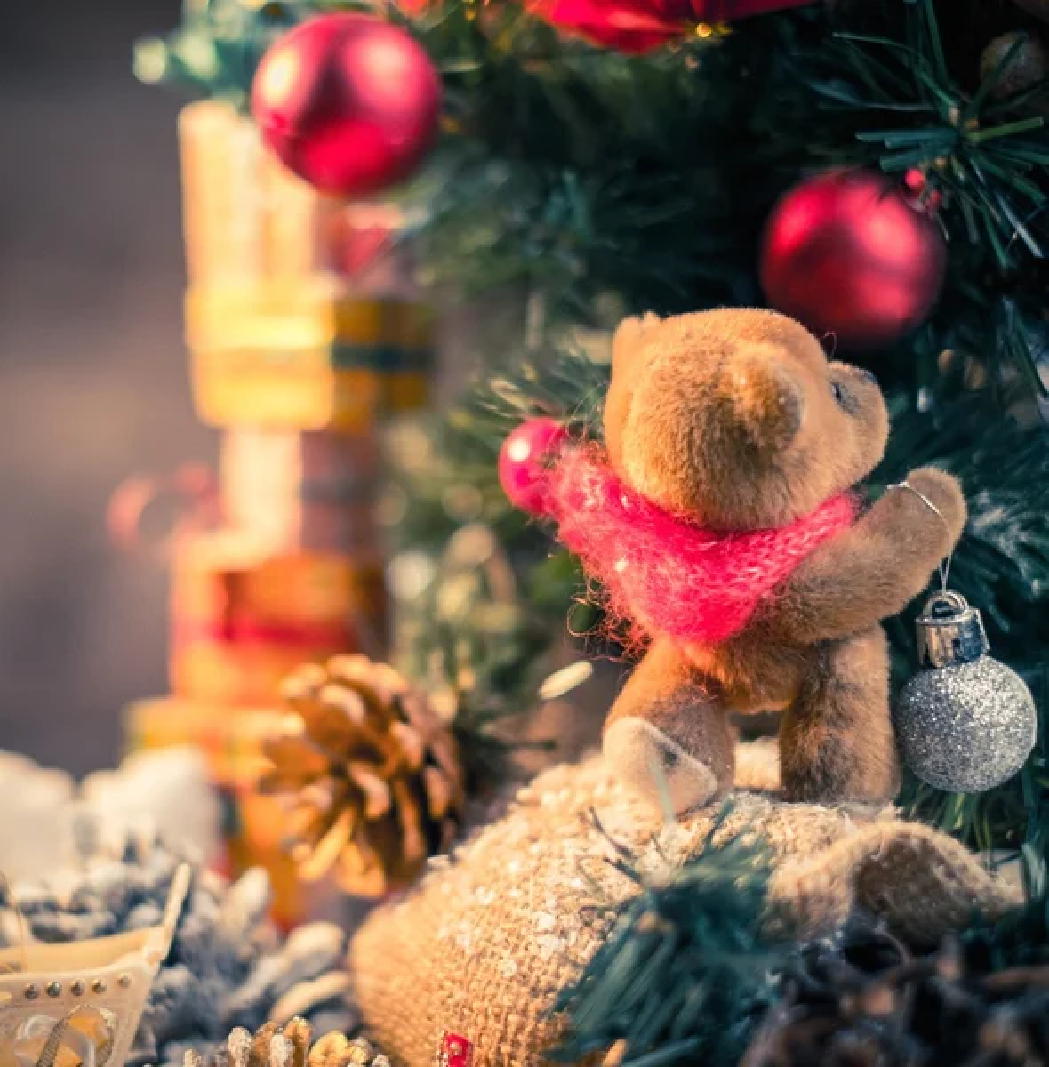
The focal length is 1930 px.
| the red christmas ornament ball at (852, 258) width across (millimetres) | 40 |
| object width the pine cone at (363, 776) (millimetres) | 47 |
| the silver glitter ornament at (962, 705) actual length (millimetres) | 40 |
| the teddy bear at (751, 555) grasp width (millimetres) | 75 |
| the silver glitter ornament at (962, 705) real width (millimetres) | 27 |
